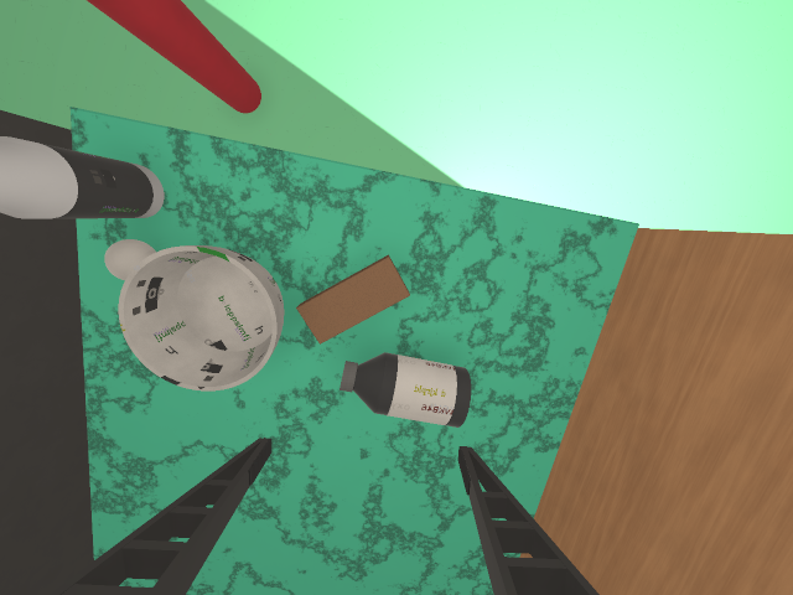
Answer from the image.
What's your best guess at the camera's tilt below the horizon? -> ~75 deg.
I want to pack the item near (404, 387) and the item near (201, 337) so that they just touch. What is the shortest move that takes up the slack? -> ~68 millimetres.
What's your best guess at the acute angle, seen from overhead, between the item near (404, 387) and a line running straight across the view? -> ~13 deg.
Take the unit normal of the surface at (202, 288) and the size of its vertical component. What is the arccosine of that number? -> ~0 deg.
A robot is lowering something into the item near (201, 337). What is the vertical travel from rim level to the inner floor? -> ~55 millimetres.
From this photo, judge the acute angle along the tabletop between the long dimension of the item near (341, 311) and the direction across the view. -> ~29 deg.
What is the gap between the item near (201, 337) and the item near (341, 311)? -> ~11 millimetres.
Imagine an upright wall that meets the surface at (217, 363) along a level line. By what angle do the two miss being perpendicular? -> ~76 deg.
